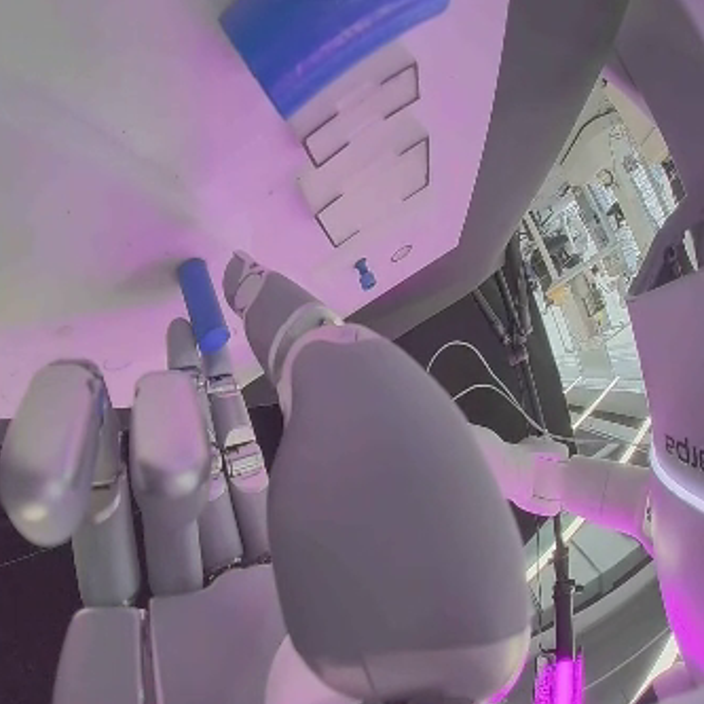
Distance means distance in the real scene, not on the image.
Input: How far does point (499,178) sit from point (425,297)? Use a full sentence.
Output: The Euclidean distance from point (425,297) to point (499,178) measures 26.8cm.
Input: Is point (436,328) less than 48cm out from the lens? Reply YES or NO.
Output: NO
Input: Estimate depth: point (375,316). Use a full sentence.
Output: The distance from the camera to point (375,316) is 44.3cm.
